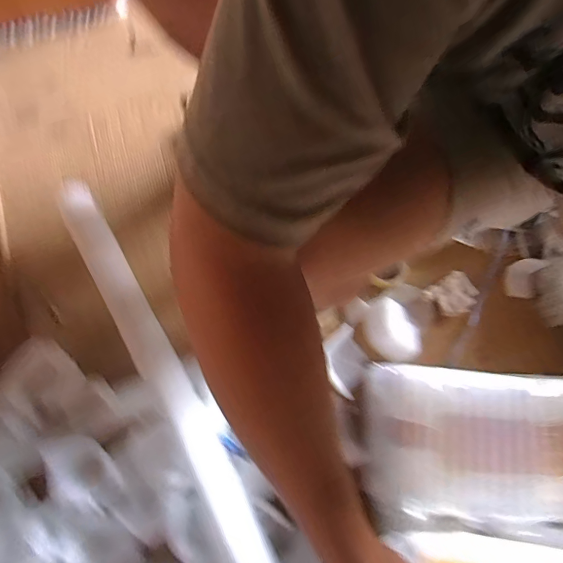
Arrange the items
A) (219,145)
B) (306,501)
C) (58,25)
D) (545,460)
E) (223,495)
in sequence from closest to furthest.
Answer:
(219,145)
(306,501)
(545,460)
(223,495)
(58,25)

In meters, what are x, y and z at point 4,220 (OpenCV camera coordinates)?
(-0.669, -0.148, 0.899)

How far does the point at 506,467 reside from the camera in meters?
0.616

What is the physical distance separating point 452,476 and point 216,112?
65.3cm

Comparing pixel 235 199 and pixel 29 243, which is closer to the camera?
pixel 235 199

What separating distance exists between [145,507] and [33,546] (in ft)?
0.642

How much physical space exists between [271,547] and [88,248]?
0.705 m

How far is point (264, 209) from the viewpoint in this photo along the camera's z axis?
18.6cm

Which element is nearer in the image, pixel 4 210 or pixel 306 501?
pixel 306 501

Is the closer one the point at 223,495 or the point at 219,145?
the point at 219,145

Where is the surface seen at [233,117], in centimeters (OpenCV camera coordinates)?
(-2.2, -7.5, 17.1)

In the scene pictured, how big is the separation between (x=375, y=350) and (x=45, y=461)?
2.340 feet

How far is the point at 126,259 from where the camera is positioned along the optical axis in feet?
2.835

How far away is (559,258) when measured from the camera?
80.2cm

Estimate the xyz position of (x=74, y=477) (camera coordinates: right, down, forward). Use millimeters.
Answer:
(-412, 389, 741)

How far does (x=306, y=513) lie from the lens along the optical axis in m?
0.262

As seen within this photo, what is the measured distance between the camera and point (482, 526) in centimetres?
57.2

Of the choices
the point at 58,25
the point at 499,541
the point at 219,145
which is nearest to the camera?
the point at 219,145

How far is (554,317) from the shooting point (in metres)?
0.808

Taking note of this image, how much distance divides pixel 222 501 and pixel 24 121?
99.7 centimetres

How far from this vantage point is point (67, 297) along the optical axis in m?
0.899

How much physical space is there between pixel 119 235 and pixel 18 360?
1.088 ft

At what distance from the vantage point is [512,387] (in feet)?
2.026
